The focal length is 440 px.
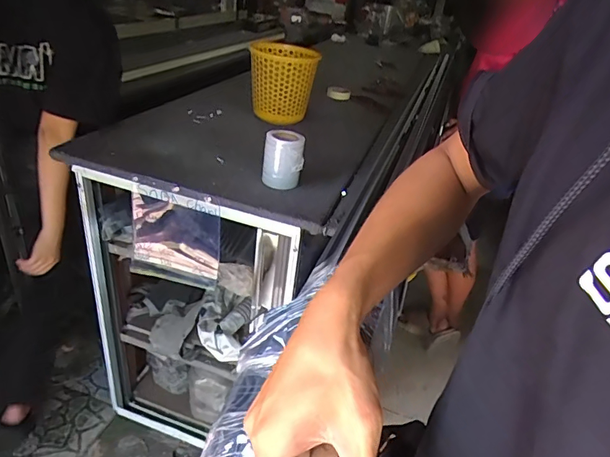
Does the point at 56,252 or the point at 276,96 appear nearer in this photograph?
the point at 56,252

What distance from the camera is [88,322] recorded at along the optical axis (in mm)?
1793

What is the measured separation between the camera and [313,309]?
0.305 metres

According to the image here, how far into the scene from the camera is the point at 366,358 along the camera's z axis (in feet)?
0.928

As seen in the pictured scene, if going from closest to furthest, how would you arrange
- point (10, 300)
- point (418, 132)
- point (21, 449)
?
1. point (418, 132)
2. point (21, 449)
3. point (10, 300)

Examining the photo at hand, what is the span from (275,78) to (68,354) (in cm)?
127.8

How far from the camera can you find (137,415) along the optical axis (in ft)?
4.566

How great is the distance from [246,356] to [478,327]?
9.42 inches

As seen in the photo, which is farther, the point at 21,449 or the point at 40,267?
the point at 21,449

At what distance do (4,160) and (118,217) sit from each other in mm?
277

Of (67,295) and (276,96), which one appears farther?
(67,295)

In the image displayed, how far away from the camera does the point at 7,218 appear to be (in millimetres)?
1306

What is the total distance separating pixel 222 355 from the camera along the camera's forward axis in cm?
117.0

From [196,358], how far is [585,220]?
1.119 metres

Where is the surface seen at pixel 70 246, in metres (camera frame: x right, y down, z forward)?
(-0.807, 0.061, 1.530)

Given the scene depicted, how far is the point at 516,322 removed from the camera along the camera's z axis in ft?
0.867

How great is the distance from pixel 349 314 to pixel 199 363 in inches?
39.65

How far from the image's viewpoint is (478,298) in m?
2.041

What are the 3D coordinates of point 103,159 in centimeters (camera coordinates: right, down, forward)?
(-40.3, -13.8, 88.8)

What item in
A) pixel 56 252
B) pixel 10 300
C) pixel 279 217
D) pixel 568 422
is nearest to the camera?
pixel 568 422

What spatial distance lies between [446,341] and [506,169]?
5.436 feet

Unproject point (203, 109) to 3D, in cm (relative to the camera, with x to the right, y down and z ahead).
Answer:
(-28.2, -32.8, 122.5)

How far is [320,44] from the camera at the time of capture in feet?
8.962
